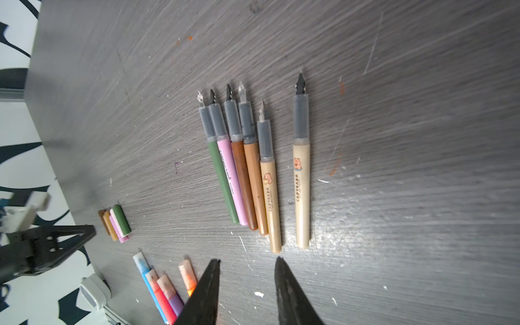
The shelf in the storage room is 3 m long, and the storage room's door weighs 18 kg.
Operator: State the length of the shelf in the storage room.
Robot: The shelf in the storage room is 3 m long.
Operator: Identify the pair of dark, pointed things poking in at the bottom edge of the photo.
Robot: Gripper fingers
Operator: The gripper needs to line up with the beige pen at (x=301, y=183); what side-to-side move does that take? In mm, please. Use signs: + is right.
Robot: +40
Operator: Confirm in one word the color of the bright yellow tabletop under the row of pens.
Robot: Gray
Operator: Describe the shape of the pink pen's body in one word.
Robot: Cylindrical
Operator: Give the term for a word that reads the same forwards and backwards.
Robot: A palindrome
